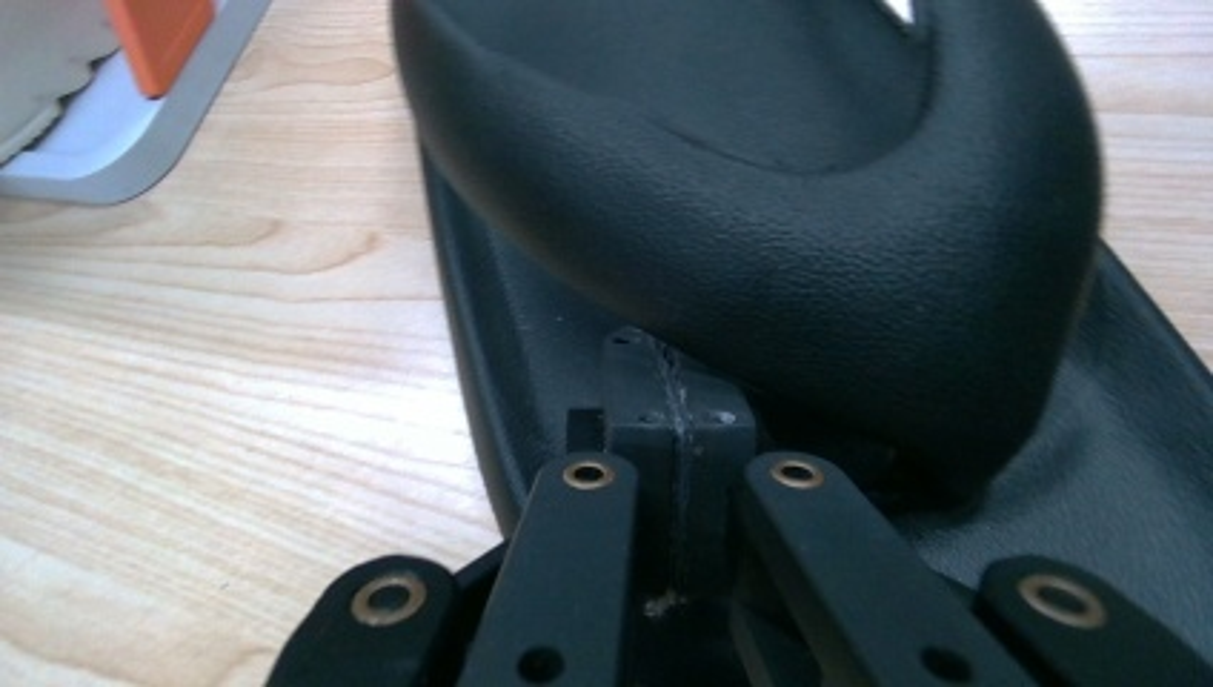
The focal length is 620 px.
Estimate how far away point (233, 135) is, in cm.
19.3
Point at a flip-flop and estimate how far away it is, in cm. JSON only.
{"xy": [776, 178], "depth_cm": 7.9}
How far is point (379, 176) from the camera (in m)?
0.172
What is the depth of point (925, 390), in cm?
8.1
